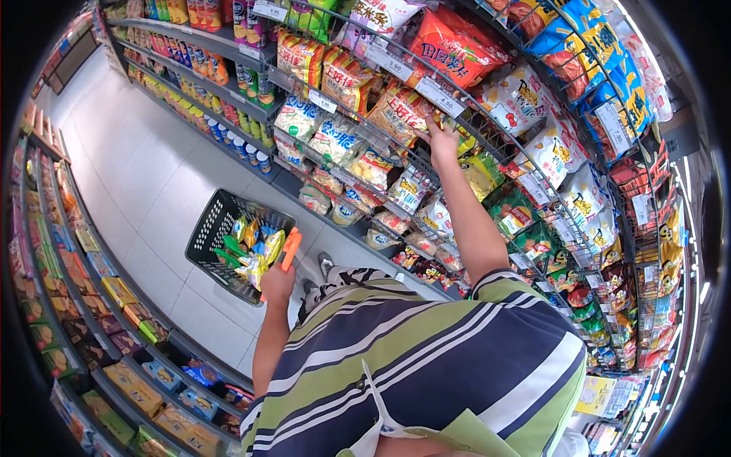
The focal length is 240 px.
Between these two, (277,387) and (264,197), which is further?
(264,197)

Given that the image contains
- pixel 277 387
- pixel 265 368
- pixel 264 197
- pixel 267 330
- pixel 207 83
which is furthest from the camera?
pixel 264 197

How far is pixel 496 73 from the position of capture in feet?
1.395

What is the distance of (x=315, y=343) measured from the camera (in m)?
0.349

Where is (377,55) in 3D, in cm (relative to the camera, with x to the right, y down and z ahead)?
(2.5, -33.6, 35.8)

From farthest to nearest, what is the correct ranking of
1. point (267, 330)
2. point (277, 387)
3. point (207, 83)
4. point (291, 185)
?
point (291, 185) → point (207, 83) → point (267, 330) → point (277, 387)

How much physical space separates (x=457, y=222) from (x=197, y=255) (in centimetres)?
110.2

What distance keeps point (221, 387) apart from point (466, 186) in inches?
61.69

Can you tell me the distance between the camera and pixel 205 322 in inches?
46.62

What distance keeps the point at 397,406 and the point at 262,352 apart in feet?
1.049

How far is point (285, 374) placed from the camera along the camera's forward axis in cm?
30.7

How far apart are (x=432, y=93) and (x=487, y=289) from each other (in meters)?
0.363

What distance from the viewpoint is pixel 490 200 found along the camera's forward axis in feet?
2.469

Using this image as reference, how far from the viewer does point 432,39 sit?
29.3 centimetres

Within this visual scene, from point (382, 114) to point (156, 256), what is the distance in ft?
5.915

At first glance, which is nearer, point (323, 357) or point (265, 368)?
point (323, 357)

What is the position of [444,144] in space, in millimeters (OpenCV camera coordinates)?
(174, -187, 468)

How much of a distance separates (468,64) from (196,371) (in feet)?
5.412

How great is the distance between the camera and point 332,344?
1.083 ft

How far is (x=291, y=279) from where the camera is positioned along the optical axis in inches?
24.41

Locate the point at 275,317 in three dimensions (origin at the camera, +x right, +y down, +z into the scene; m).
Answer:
(-0.213, 0.207, 0.502)

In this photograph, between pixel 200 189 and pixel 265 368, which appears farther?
pixel 200 189

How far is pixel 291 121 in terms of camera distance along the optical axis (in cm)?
78.5
